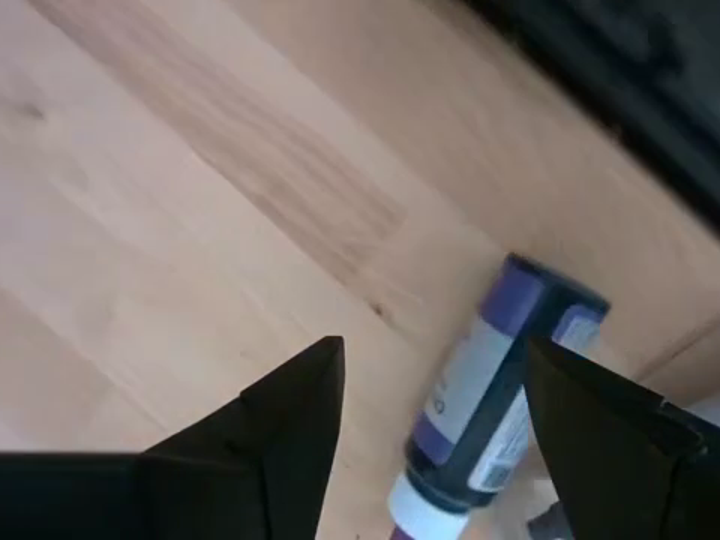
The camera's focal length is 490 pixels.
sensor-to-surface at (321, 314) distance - 18.6cm
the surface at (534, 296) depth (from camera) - 14.4cm
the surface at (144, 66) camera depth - 18.5cm
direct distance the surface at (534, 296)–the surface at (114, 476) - 12.9cm
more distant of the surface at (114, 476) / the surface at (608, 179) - the surface at (608, 179)
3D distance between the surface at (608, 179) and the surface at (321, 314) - 11.4cm
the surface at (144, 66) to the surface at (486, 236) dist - 14.1cm
